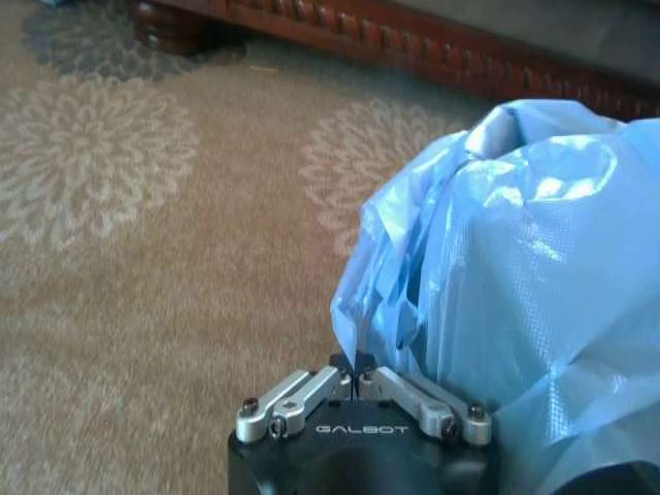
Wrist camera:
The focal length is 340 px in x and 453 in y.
Please report the distance between the lens and pixel column 431, row 85. Tell me briefly.
Answer:
Roughly 33.0in.
Depth to pixel column 26, row 277, please. Tell me briefly.
Answer:
The depth is 14.6in.
From where the camera is, is pixel column 301, row 290 the more distant one compared to pixel column 409, row 213?
Answer:
Yes
How far back from the lens is pixel column 88, row 415? Tell me briefly.
Answer:
12.2in, roughly.
camera to pixel column 251, row 250 distance pls
Tell me briefly.
Answer:
About 17.8in.
Depth to pixel column 112, row 342, please. Tell me briefly.
Answer:
I'd estimate 13.8in.
Can you measure pixel column 88, row 415 to pixel column 26, row 277? Tell me briefly.
Answer:
Around 6.2in, point to point.
